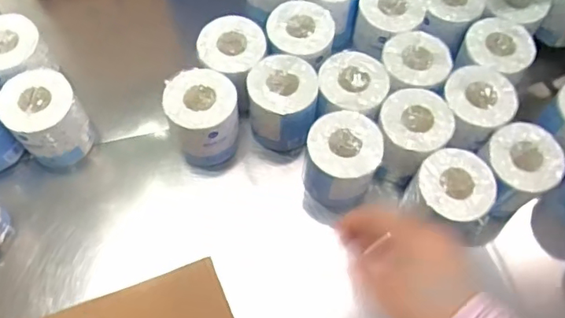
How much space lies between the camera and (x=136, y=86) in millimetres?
1174

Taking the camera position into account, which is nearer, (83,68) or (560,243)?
(560,243)

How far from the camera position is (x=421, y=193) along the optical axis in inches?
27.52

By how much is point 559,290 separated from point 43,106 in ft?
2.749

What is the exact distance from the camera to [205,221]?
2.823 ft

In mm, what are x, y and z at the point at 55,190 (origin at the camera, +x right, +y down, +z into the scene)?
(-349, 48, 836)

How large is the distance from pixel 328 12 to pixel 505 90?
280 mm

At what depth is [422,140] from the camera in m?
0.723

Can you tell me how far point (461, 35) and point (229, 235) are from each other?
0.477 metres

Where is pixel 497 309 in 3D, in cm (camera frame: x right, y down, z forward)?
(14.0, 9.8, 35.4)

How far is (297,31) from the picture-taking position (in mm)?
801

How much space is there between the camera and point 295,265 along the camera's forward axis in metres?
0.840

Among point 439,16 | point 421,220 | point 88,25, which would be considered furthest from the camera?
point 88,25

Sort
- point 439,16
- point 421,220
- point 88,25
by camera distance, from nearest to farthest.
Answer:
1. point 421,220
2. point 439,16
3. point 88,25

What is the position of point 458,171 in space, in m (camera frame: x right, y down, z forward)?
(0.230, 0.017, 0.711)

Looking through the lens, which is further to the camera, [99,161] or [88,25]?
[88,25]

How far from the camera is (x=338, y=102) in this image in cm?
75.3

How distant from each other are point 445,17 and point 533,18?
5.16 inches

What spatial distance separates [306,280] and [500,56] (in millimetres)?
439

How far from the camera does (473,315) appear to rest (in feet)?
1.136

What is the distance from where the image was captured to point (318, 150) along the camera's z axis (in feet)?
2.349

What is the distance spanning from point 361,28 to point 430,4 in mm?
108
